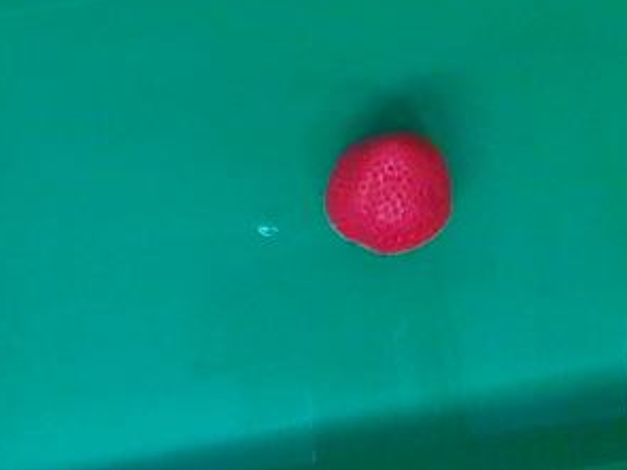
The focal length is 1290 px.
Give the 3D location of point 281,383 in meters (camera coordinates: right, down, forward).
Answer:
(-0.014, 0.065, 0.572)

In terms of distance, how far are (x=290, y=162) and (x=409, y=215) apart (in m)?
0.07

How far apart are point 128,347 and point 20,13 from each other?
152 mm

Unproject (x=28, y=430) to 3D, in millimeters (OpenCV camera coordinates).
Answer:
(-126, 86, 574)

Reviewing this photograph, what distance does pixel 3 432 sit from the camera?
22.59 inches

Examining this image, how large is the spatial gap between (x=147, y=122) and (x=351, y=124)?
0.287 feet

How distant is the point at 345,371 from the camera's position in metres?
0.57

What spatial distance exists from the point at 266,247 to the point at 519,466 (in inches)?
5.72

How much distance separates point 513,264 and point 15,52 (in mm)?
231

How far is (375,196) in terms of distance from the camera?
1.681ft

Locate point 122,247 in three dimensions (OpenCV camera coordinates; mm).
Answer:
(-83, 6, 560)

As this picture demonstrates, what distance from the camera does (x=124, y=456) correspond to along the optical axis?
1.890ft

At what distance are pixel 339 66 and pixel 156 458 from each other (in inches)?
7.47

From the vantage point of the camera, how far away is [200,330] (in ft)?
1.86

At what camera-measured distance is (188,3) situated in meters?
0.54

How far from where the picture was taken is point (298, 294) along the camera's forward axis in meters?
0.56

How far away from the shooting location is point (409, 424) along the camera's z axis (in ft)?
1.89

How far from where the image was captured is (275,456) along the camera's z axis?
0.58m
